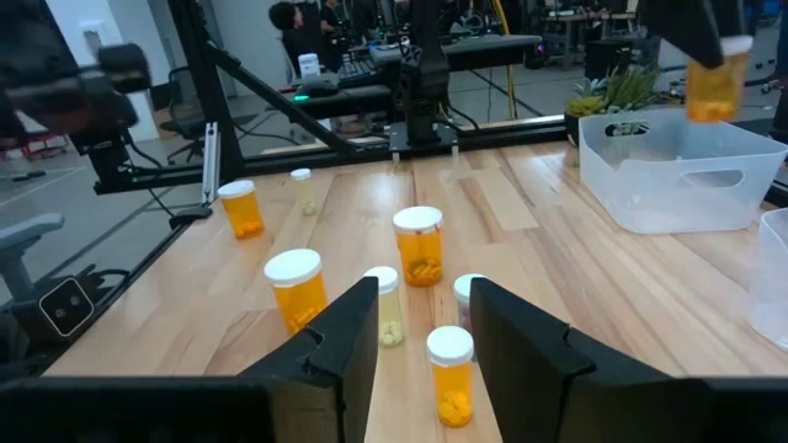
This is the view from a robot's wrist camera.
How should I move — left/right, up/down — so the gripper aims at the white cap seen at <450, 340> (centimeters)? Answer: 2.2 right and 8.9 down
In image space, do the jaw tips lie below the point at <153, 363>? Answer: no
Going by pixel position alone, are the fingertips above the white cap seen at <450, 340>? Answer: yes
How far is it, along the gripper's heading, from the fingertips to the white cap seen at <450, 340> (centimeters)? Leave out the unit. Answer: 9.5
